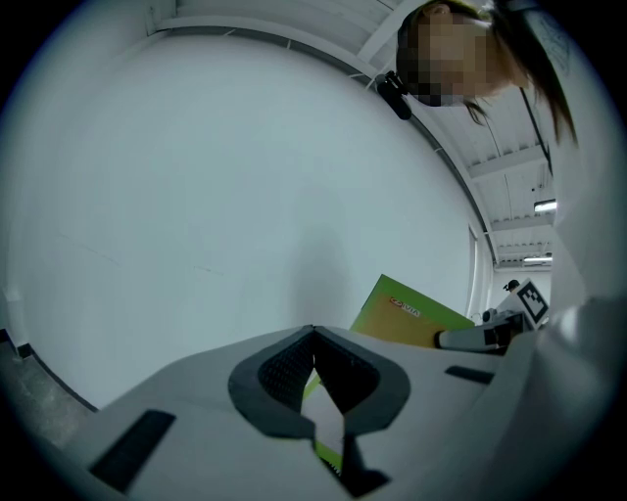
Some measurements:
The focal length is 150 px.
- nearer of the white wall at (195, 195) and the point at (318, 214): the white wall at (195, 195)
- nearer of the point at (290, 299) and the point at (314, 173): the point at (290, 299)
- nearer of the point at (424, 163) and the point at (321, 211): the point at (321, 211)
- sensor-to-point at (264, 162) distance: 48.0 cm
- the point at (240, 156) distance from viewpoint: 44.5 cm
